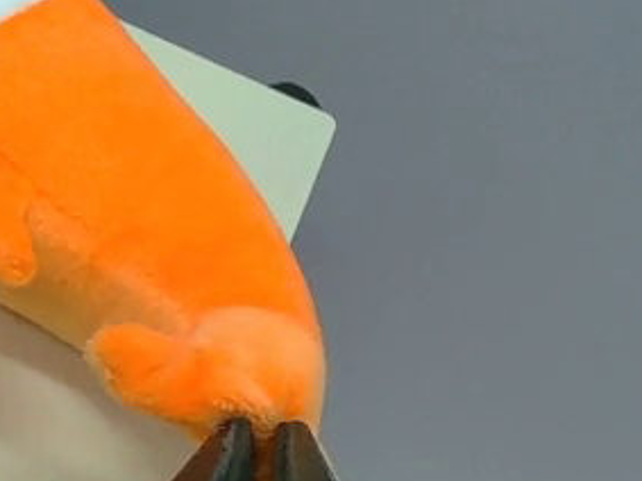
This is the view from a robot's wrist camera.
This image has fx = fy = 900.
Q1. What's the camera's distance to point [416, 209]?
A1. 16.1 inches

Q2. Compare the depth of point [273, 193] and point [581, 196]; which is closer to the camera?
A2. point [273, 193]

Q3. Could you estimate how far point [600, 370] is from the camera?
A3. 17.2 inches

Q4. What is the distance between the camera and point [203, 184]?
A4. 6.7 inches

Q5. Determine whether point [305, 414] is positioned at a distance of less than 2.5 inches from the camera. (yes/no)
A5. no

